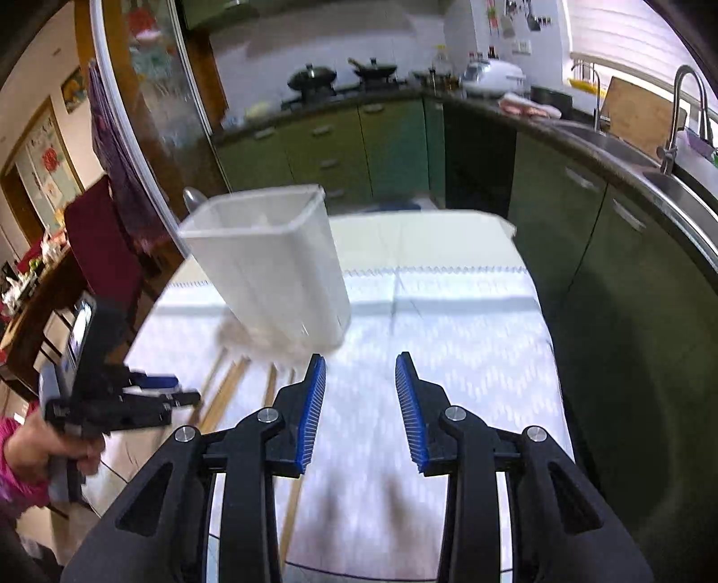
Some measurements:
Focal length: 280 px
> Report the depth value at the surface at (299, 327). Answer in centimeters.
27.9 centimeters.
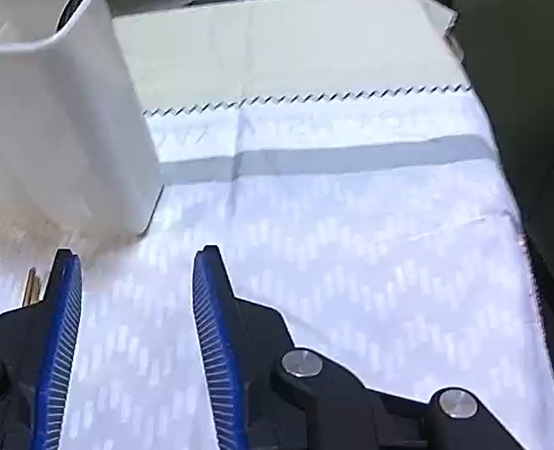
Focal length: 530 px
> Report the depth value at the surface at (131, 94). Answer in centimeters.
27.3 centimeters.
